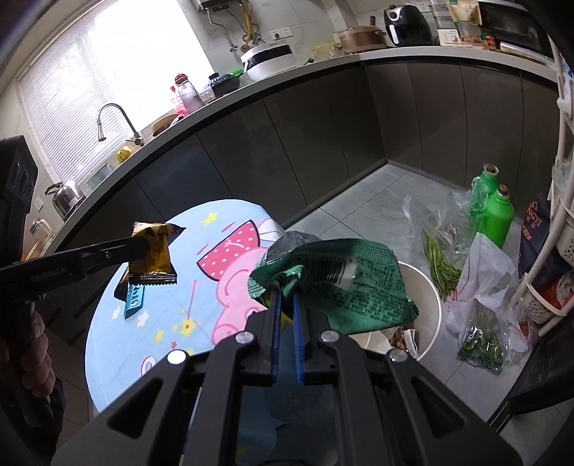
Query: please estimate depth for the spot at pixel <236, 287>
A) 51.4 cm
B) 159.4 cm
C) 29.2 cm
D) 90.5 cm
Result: C
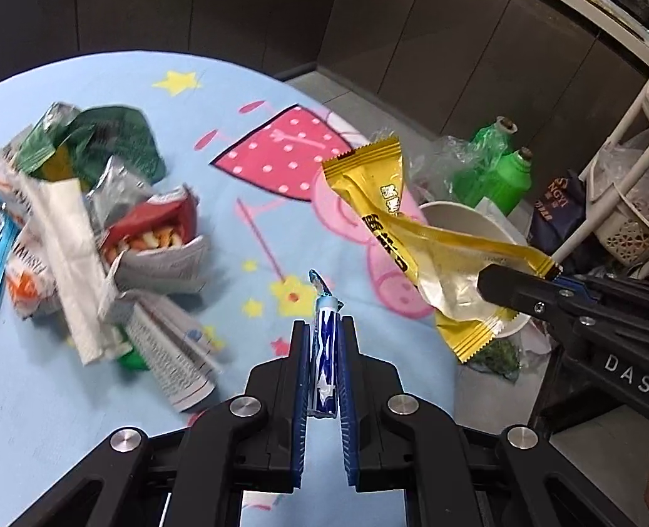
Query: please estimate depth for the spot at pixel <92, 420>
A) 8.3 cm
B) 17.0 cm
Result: B
